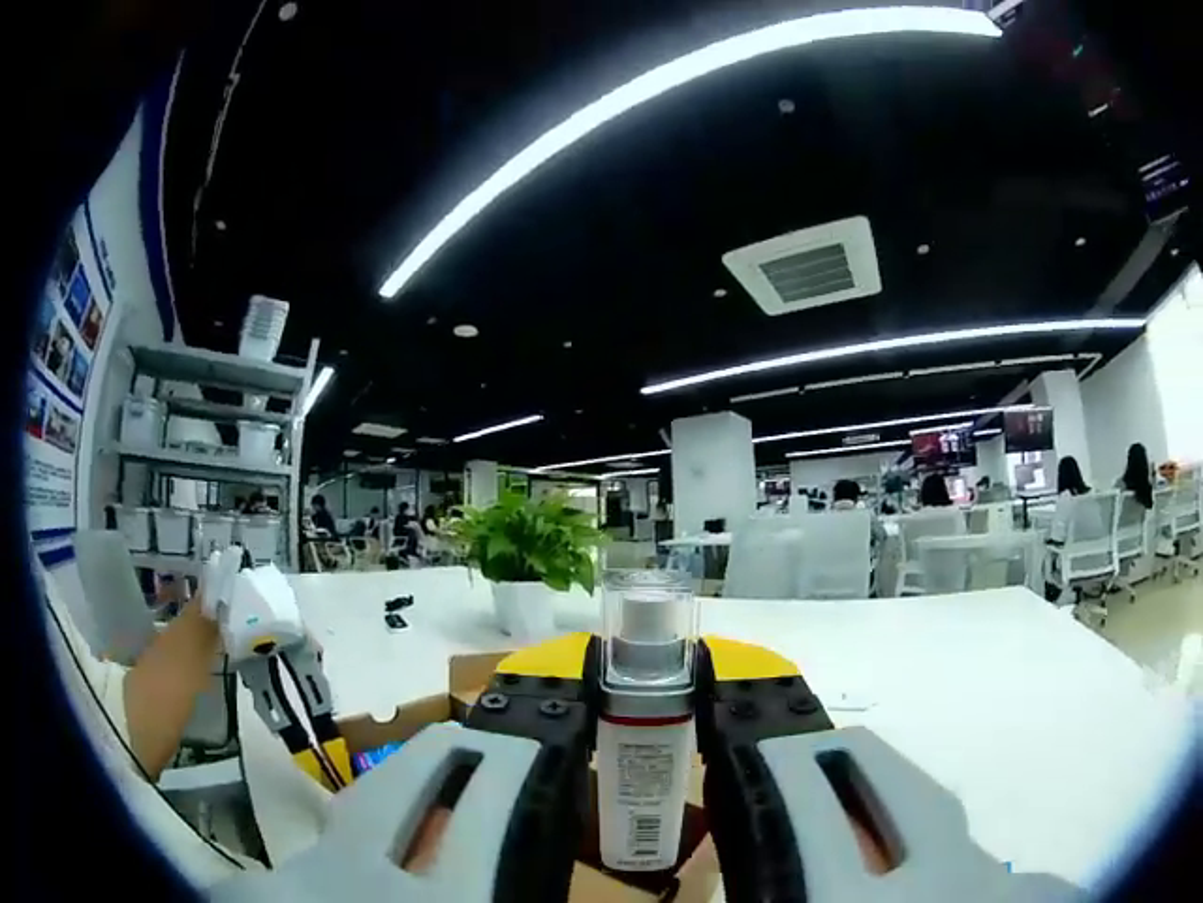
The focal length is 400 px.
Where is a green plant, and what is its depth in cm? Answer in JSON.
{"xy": [519, 540], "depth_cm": 80.1}
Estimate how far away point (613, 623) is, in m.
0.098
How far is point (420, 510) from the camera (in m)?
5.056
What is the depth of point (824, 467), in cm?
509.7
